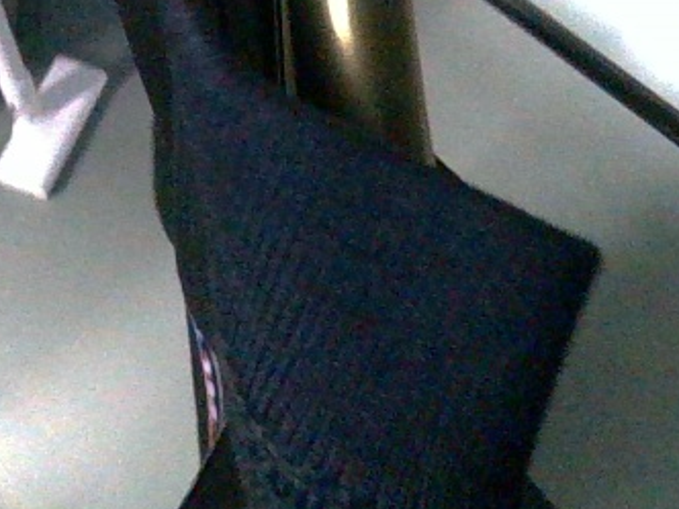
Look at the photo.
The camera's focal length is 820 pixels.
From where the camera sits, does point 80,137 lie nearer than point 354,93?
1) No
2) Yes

1) No

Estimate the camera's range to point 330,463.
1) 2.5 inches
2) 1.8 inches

1) 2.5 inches

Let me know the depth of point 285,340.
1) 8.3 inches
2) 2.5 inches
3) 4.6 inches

2) 2.5 inches

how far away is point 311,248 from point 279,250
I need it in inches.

0.1 inches

